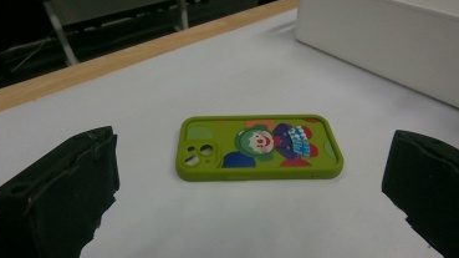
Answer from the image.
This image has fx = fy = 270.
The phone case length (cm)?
Roughly 14.8 cm at its longest.
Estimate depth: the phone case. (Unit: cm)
25.2 cm.
